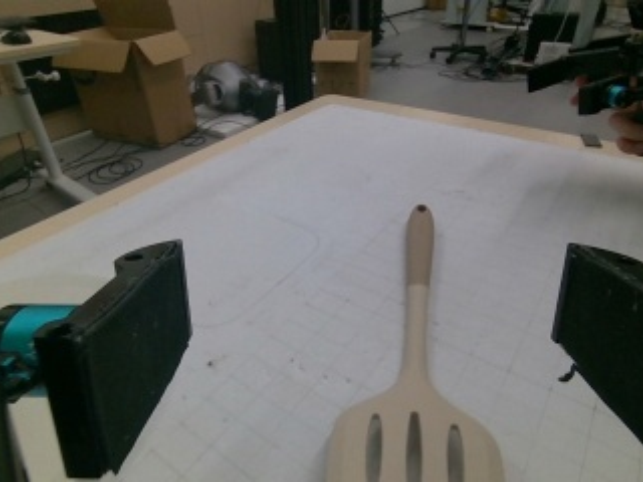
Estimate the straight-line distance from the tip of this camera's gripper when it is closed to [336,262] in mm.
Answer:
253

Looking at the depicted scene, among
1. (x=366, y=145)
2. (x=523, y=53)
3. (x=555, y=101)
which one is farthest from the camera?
(x=523, y=53)

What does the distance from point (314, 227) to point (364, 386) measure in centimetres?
18.1

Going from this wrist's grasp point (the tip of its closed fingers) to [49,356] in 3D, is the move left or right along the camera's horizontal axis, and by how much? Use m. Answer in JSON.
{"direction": "left", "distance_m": 0.048}

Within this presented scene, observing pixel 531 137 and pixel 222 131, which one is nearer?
pixel 531 137

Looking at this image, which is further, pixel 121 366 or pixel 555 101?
pixel 555 101

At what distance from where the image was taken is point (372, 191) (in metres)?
0.466

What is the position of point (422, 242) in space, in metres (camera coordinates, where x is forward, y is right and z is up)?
(0.359, 0.084, -0.001)

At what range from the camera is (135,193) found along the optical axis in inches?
19.01

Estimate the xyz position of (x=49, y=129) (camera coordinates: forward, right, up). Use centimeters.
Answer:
(232.0, -144.3, 59.2)

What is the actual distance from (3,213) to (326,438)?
196.2cm

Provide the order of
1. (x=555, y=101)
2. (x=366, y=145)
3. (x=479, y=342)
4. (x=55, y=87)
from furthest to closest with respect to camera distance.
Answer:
(x=555, y=101)
(x=55, y=87)
(x=366, y=145)
(x=479, y=342)

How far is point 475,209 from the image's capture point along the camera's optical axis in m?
0.427

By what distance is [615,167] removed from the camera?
498mm

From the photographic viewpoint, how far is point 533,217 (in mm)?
412

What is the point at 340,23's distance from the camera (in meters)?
3.512

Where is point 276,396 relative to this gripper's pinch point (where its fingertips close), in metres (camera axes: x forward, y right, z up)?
(0.146, -0.038, -0.085)

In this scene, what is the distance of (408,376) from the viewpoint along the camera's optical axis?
0.260 meters

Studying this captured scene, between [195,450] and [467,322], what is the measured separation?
191 mm

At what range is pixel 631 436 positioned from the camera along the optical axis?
229 millimetres

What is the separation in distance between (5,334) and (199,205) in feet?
1.297

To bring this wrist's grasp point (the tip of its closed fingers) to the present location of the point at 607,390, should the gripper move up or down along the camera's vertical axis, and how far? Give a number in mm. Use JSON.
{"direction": "down", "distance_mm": 21}

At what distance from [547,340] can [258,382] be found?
0.627ft

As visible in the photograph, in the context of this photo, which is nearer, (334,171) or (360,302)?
(360,302)

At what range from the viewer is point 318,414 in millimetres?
249

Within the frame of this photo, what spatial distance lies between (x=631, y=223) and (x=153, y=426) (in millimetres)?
430

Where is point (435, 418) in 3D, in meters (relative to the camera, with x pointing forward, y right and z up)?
(0.219, 0.057, -0.090)
